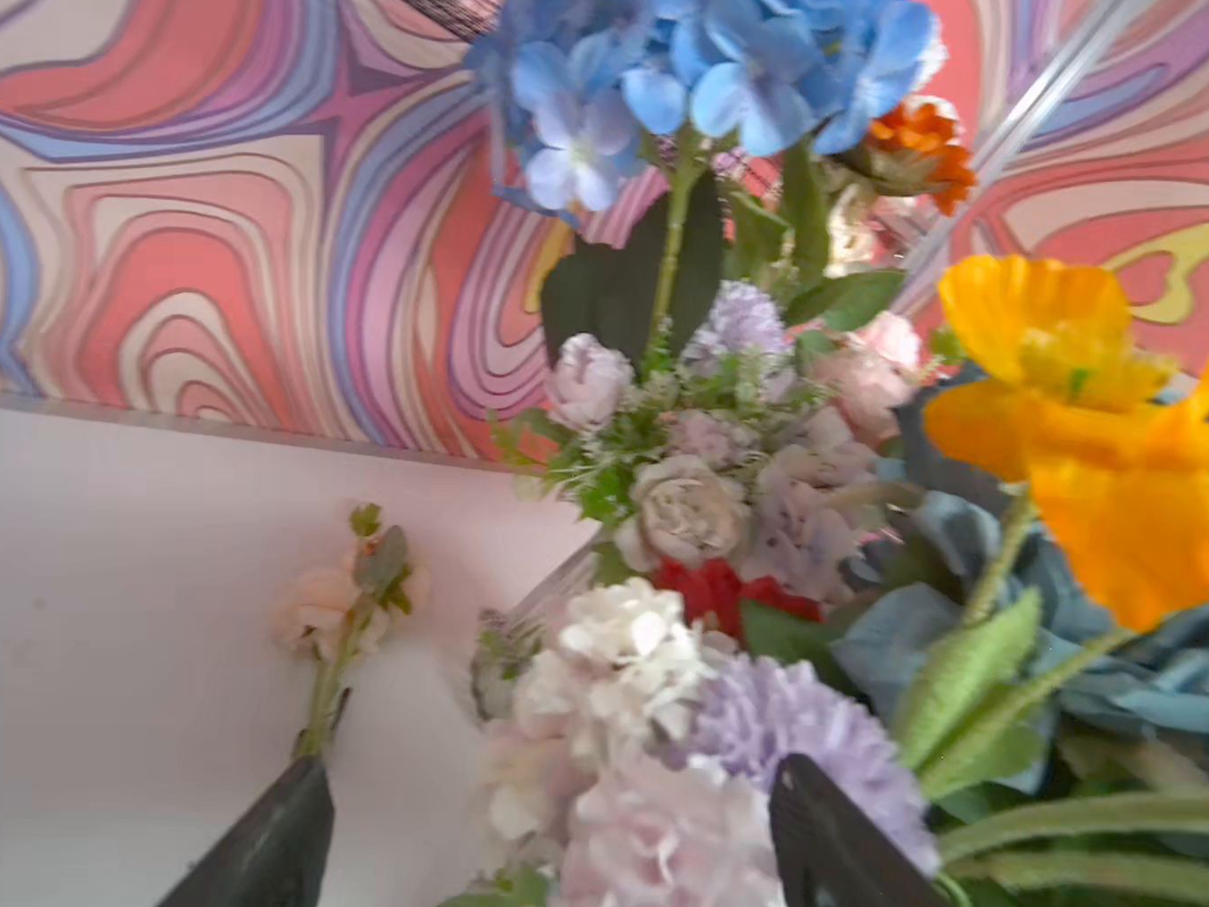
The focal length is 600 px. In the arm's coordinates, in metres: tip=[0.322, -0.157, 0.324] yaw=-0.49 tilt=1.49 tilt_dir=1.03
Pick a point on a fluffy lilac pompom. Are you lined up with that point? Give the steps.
Fluffy lilac pompom: pixel (791, 733)
Spot straight below the gripper: below the image
Error right in the image ≈ 0.058 m
Error up in the image ≈ 0.027 m
Image right, in the arm's axes = (cos(yaw), sin(yaw)) = (cos(-0.49), sin(-0.49)) = (0.882, -0.471)
Image up, in the arm's axes = (-sin(yaw), cos(yaw)) = (0.471, 0.882)
Move = error right × image right + error up × image up = 0.058 × (0.882, -0.471) + 0.027 × (0.471, 0.882) = (0.064, -0.004) m
New position = tip + move = (0.322, -0.157) + (0.064, -0.004) = (0.386, -0.161) m
Distance to move = √(0.064² + (-0.004)²) = 0.064 m
Lined up (within 0.02 m)? 0.064 ≥ 0.02, so no
